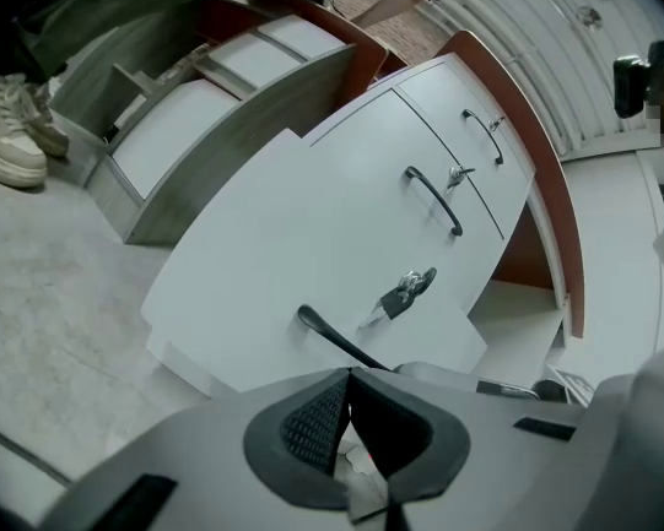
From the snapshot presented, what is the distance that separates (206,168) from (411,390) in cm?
50.5

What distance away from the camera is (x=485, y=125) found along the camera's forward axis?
22.8 centimetres

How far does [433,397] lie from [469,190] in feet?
0.927

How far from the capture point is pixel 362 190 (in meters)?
0.192

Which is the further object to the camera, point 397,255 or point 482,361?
point 482,361

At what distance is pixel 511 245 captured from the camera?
48.0cm

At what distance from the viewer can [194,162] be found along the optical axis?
0.303 metres

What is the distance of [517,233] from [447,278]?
0.479 m

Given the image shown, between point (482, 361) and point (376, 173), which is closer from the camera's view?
point (376, 173)

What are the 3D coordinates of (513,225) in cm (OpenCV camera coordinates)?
(32.9, -8.0, 24.8)

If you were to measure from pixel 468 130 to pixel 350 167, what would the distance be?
229 mm

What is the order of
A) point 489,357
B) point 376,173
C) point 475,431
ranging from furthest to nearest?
point 489,357 → point 376,173 → point 475,431

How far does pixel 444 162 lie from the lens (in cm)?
21.2

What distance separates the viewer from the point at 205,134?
27.4 centimetres

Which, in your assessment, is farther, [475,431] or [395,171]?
[395,171]

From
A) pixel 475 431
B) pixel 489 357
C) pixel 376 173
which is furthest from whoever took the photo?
pixel 489 357

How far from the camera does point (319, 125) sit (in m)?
0.177

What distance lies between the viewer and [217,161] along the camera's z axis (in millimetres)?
367

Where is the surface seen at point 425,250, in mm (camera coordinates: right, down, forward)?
(115, -19, 213)

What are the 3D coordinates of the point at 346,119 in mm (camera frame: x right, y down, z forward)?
(14, -168, 183)

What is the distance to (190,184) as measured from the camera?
13.51 inches

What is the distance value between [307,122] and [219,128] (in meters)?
0.387

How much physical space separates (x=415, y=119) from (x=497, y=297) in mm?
827
